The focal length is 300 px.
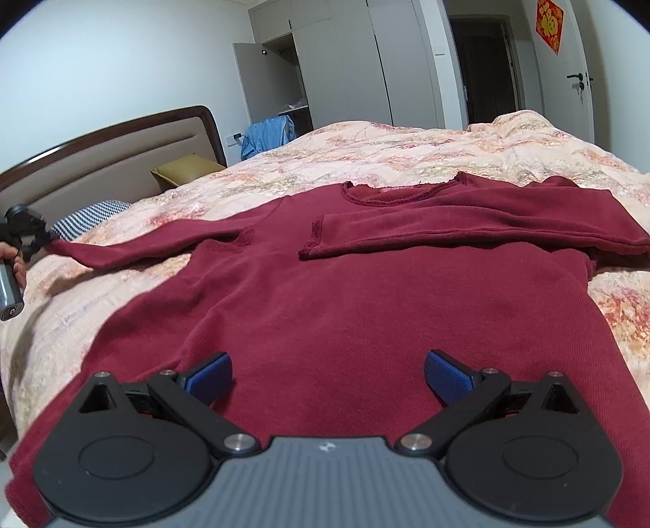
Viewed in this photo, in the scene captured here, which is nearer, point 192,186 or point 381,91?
point 192,186

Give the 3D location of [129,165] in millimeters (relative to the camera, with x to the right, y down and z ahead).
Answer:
(-1212, -705, 1447)

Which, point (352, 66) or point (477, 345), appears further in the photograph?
point (352, 66)

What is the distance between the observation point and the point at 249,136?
256.9 cm

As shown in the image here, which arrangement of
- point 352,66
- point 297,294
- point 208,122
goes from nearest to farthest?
point 297,294 → point 208,122 → point 352,66

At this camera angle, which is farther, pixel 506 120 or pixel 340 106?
pixel 340 106

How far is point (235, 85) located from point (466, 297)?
10.206 feet

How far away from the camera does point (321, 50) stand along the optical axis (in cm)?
232.6

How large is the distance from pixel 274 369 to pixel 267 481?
108 millimetres

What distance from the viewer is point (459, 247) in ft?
0.70

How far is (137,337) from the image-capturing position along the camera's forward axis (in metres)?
0.20

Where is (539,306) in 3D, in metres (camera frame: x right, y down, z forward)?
(0.117, 0.014, 0.137)

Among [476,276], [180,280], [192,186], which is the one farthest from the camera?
[192,186]

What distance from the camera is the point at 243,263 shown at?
258mm

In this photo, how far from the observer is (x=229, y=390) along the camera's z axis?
0.14 metres

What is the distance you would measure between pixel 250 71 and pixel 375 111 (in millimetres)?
1389

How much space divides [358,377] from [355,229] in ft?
0.59

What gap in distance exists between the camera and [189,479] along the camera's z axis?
0.136ft

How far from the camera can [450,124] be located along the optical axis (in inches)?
90.38

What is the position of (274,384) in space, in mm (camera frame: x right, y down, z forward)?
(-27, 51, 141)

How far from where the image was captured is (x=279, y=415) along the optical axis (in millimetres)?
125

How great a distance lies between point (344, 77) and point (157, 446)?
10.145ft

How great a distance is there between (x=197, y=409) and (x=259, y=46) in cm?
367.9
